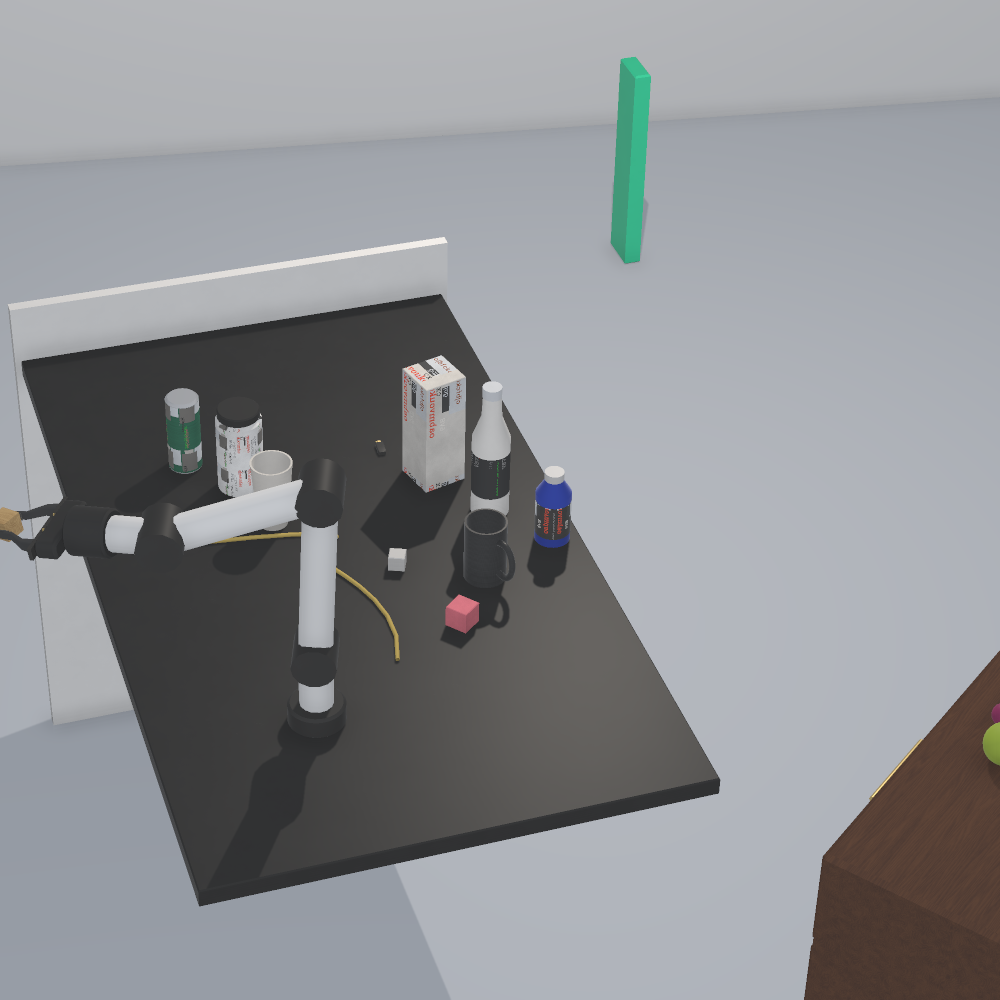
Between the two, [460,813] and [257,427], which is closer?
[460,813]

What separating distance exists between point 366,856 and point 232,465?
819 mm

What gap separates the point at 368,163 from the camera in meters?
6.652

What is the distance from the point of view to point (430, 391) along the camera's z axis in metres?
4.097

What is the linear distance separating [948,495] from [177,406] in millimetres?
2042

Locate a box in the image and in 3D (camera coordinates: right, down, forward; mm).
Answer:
(433, 423), at (-103, -118, 4137)

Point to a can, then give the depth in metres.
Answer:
[183,430], 4.180 metres

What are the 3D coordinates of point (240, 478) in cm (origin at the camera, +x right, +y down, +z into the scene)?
(-40.3, -3.3, 415.8)

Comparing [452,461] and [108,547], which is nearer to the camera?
[108,547]

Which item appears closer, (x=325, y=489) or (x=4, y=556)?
(x=325, y=489)

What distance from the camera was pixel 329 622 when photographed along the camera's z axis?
3.649 m

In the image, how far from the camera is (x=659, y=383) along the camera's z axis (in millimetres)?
5906

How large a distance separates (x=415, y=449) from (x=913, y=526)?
1.651m

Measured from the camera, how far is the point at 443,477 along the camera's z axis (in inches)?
165.87

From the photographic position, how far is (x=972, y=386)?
233.16 inches

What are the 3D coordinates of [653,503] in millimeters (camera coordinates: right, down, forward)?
(319, 7, 5553)

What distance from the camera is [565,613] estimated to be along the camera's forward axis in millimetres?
3978

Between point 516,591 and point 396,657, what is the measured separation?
0.240 meters

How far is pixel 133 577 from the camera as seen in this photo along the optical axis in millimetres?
4025
